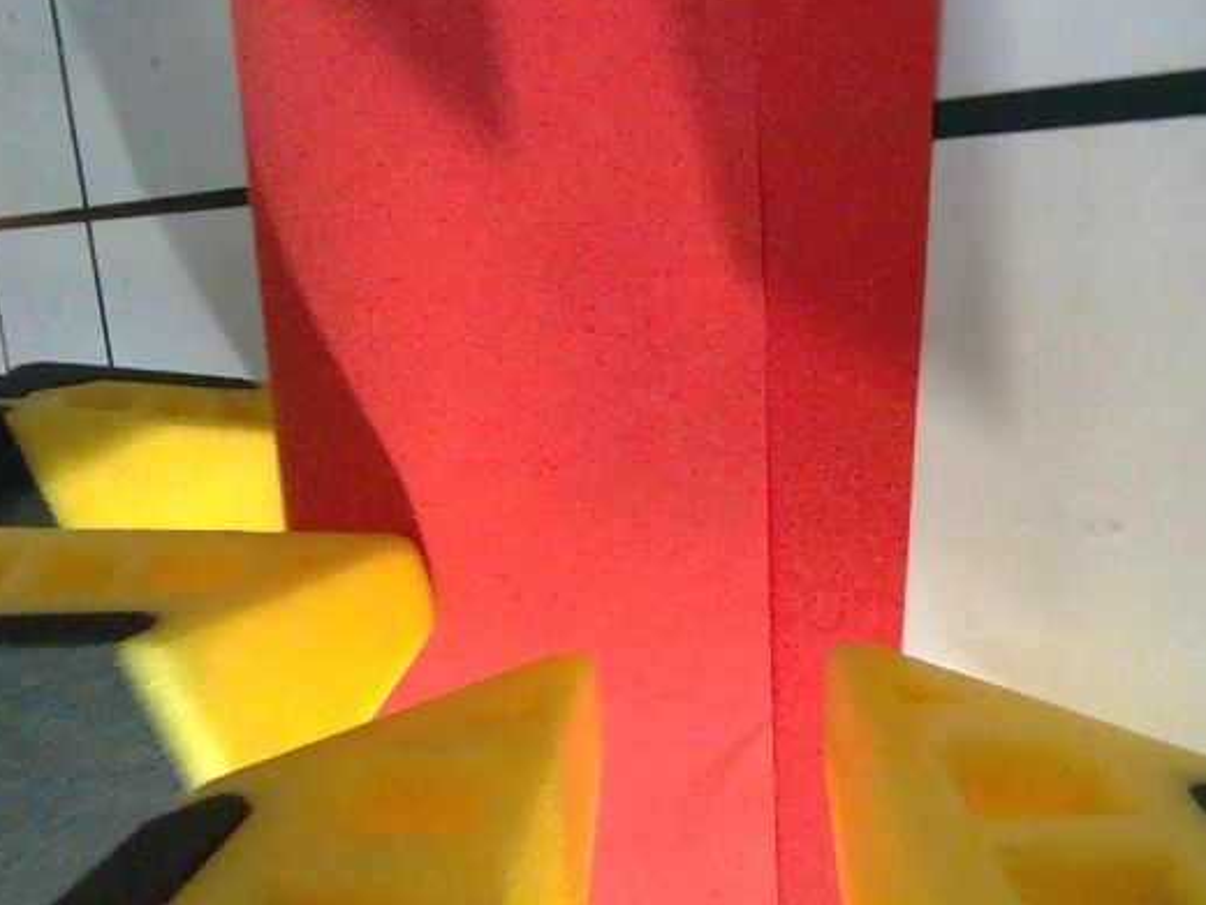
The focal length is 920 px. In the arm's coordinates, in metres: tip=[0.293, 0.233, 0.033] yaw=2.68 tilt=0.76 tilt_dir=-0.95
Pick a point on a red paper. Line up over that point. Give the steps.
Red paper: at (494, 84)
Spot straight below the gripper: (820, 629)
Gap right in the image: about -0.037 m
Gap up in the image: about 0.066 m
Image right, in the arm's axes = (cos(yaw), sin(yaw)) = (cos(2.68), sin(2.68)) = (-0.895, 0.445)
Image up, in the arm's axes = (-sin(yaw), cos(yaw)) = (-0.445, -0.895)
Move = gap right * image right + gap up * image up = -0.037 * (-0.895, 0.445) + 0.066 * (-0.445, -0.895) = (0.004, -0.076) m
Target = tip + move = (0.293, 0.233) + (0.004, -0.076) = (0.297, 0.157) m
Length of the move = sqrt(0.004^2 + (-0.076)^2) = 0.076 m
Already lined up (within 0.02 m)? 0.076 >= 0.02, so no
